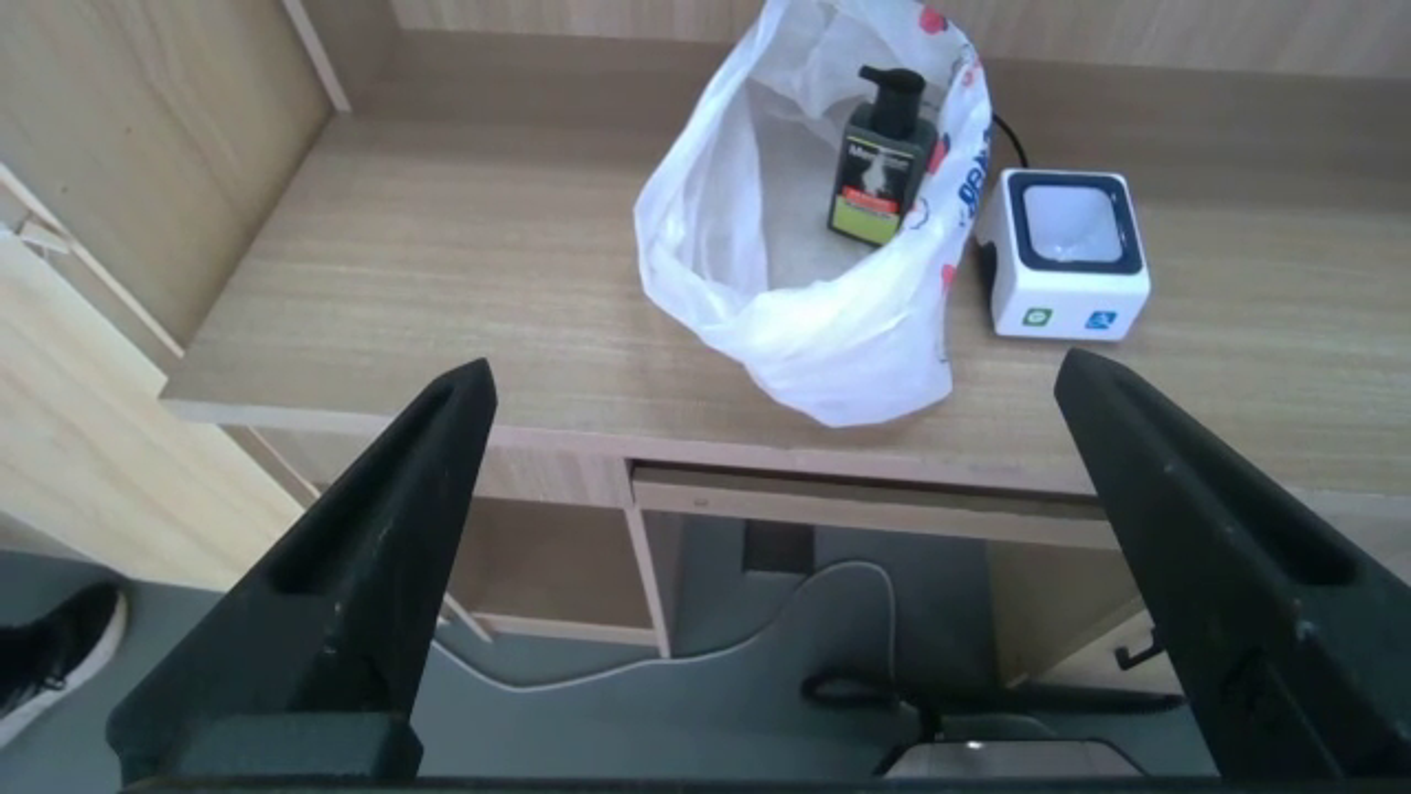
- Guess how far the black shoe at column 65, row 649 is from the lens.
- approximately 111.1 cm
